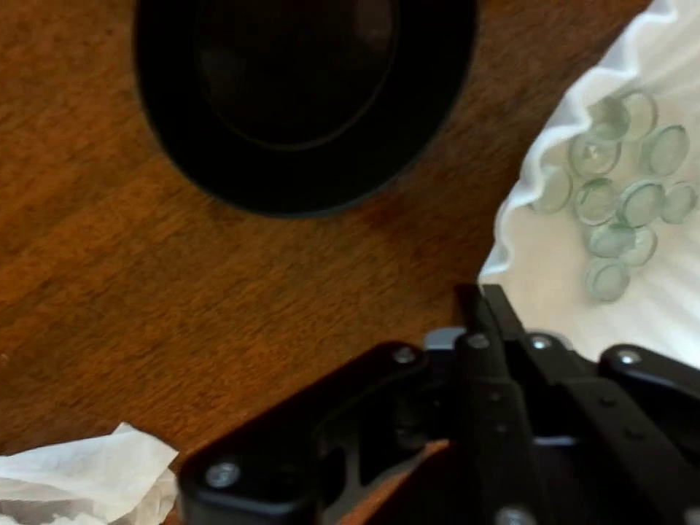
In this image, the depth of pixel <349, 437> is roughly 10.3 cm.
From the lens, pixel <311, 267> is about 20.1 cm away.
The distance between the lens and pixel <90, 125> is 16.6 cm.
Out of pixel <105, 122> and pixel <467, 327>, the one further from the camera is pixel <105, 122>.
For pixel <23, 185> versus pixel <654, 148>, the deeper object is pixel <654, 148>.
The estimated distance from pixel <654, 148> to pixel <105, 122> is 19.3 cm.
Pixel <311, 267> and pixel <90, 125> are 8.5 cm apart.
